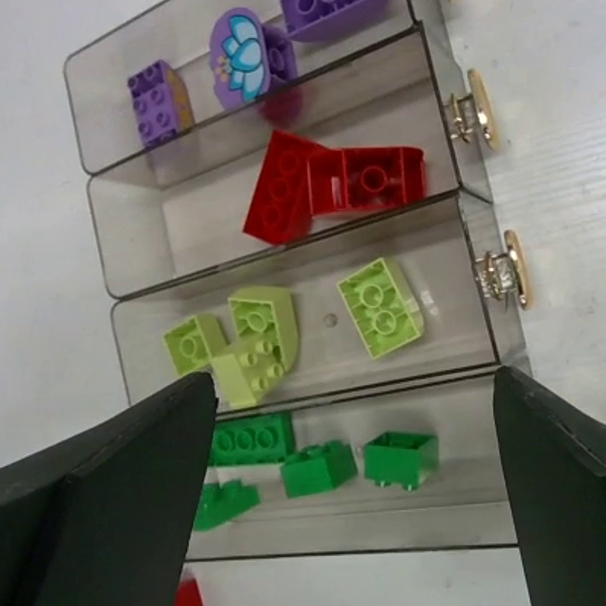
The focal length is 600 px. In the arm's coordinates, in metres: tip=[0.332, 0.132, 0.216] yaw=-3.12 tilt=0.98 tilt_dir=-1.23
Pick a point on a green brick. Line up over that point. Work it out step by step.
Green brick: pixel (382, 308)
Where the gripper would land: (511, 350)
Error right in the image ≈ -0.069 m
Error up in the image ≈ 0.023 m
Image right, in the arm's axes = (cos(yaw), sin(yaw)) = (cos(-3.12), sin(-3.12)) = (-1.000, -0.022)
Image up, in the arm's axes = (-sin(yaw), cos(yaw)) = (0.022, -1.000)
Move = error right * image right + error up * image up = -0.069 * (-1.000, -0.022) + 0.023 * (0.022, -1.000) = (0.070, -0.021) m
Goal = tip + move = (0.332, 0.132) + (0.070, -0.021) = (0.402, 0.111) m
Distance to move = sqrt(0.070^2 + (-0.021)^2) = 0.073 m
Lined up already (within 0.02 m)? 0.073 >= 0.02, so no
